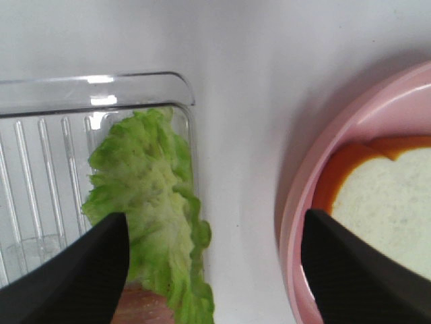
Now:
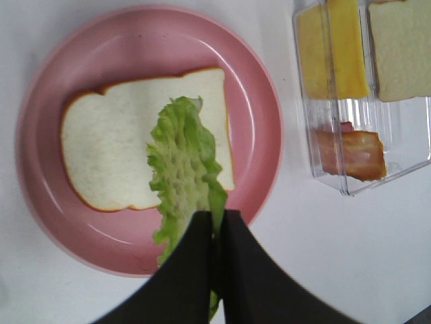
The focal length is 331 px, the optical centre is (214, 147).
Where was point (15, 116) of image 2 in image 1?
[273, 162]
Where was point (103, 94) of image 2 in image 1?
[393, 159]
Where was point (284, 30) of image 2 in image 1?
out of view
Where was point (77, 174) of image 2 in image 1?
hidden
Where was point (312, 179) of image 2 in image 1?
out of view
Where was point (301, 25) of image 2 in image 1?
out of view
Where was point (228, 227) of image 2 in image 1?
on the gripper
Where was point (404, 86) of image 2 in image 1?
out of view
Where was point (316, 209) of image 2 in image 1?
out of view
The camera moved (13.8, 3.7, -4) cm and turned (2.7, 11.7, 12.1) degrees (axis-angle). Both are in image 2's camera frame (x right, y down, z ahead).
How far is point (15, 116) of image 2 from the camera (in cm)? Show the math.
In image 1: (273, 162)
Lens distortion: small
Without the rotation = (273, 162) rotated by (-2.7, -11.7, -12.1) degrees = (209, 172)
Disparity in x = 209 - 15 = 194 px
Pixels from centre = 209 - 214 = -5 px
Depth = (focal length * move right - pixels from centre * move ahead) / disparity = (331 * 13.8 - (-5) * (-4)) / 194 = (4567.8 - 20) / 194 = 4547.8 / 194 = 23.4 cm
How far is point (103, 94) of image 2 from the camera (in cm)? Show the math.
In image 1: (393, 159)
Lens distortion: small
Without the rotation = (393, 159) rotated by (-2.7, -11.7, -12.1) degrees = (314, 145)
Disparity in x = 314 - 103 = 211 px
Pixels from centre = 314 - 214 = 100 px
Depth = (focal length * move right - pixels from centre * move ahead) / disparity = (331 * 13.8 - 100 * (-4)) / 211 = (4567.8 - (-400)) / 211 = 4967.8 / 211 = 23.5 cm
